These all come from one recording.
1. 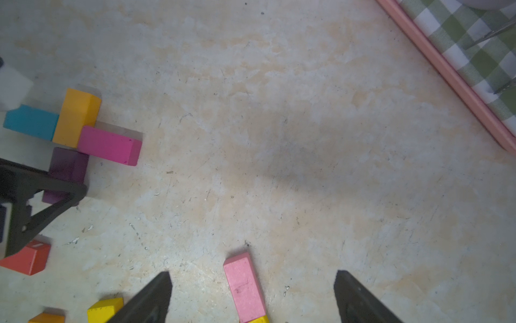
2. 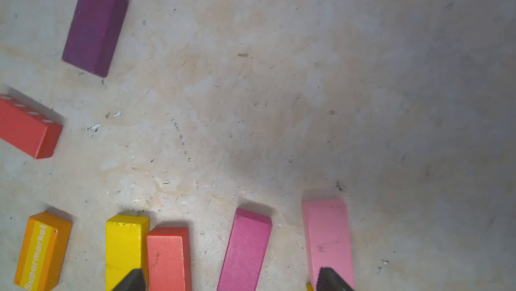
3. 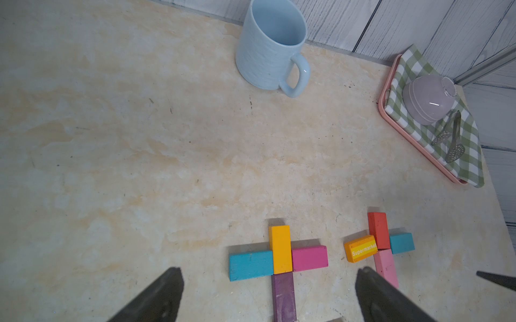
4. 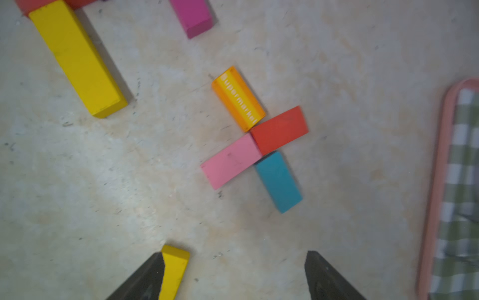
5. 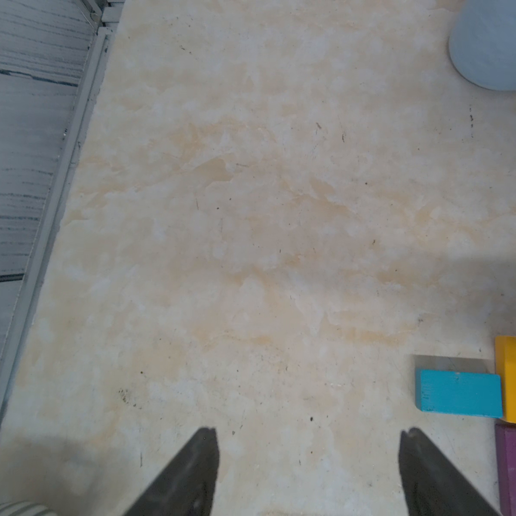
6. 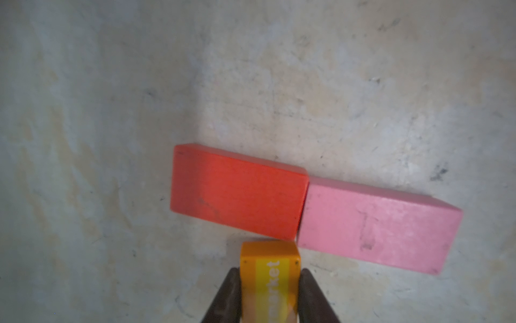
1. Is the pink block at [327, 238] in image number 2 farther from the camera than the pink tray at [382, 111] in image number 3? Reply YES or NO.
NO
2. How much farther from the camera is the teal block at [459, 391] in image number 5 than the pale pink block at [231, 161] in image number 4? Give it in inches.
1.9
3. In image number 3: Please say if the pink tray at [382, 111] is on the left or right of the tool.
right
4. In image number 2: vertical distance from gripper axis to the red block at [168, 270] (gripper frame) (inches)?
down 2.6
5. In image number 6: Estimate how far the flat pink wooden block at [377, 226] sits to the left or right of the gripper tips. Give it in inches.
right 1.8
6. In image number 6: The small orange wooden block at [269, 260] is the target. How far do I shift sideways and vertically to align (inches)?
right 0.1, up 0.7
